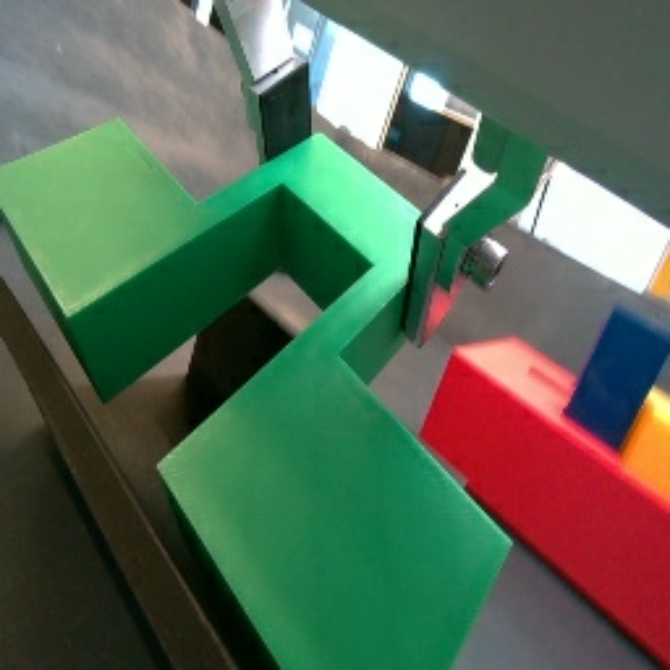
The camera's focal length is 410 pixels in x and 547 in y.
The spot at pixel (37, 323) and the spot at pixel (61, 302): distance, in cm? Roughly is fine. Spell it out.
Nine centimetres
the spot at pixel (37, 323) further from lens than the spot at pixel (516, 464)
No
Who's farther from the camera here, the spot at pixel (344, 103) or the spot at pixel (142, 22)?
The spot at pixel (344, 103)
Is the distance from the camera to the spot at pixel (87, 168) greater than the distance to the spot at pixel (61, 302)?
Yes
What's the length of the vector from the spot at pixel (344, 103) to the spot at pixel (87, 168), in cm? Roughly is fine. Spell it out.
Three hundred twelve centimetres
